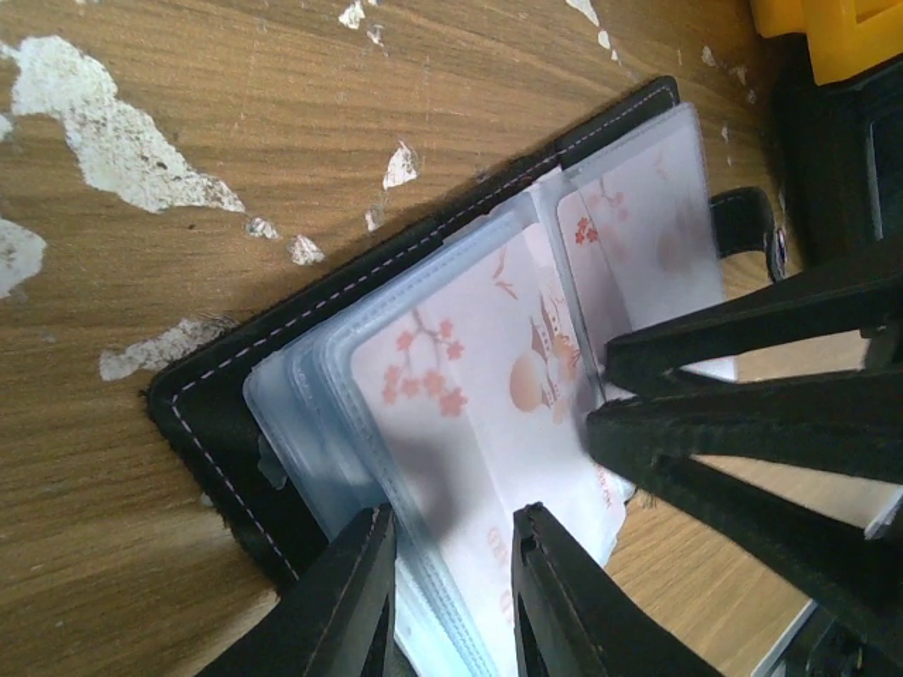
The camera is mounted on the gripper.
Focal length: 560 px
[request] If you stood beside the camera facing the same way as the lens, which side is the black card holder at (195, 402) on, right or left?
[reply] left
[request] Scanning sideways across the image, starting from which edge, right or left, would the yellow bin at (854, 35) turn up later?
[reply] left
